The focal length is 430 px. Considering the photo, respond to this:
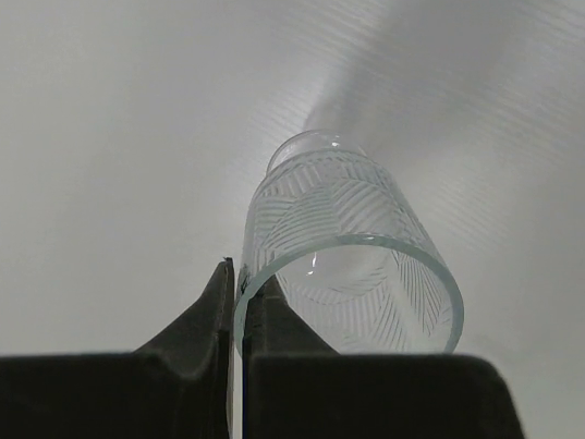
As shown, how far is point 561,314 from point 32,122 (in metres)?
0.40

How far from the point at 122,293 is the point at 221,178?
143 millimetres

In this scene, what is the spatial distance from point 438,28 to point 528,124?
0.08m

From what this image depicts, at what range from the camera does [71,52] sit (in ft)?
0.93

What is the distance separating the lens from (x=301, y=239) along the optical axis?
120mm

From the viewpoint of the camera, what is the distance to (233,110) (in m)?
0.28

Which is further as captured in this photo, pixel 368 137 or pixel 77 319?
pixel 77 319

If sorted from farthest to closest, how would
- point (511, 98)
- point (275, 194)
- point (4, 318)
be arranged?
1. point (4, 318)
2. point (511, 98)
3. point (275, 194)

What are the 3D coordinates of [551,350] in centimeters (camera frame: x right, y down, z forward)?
(18.1, 9.1, 30.2)

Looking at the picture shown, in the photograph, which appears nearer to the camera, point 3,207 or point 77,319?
point 3,207

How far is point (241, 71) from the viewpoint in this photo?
0.878ft

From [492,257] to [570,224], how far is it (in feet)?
0.16

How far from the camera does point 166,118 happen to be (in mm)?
288

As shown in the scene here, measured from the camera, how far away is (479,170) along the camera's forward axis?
0.870 feet

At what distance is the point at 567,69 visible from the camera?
237 mm

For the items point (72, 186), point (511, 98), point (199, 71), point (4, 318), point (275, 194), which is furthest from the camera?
point (4, 318)

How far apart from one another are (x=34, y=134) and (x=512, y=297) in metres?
0.36

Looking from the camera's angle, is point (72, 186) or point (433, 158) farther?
point (72, 186)

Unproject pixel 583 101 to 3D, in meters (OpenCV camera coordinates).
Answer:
(0.161, -0.065, 0.242)

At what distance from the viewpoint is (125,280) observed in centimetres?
34.8

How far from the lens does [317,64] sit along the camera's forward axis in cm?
25.9

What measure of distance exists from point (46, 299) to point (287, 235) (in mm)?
339

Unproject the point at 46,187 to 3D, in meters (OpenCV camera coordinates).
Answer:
(-0.195, -0.025, 0.328)
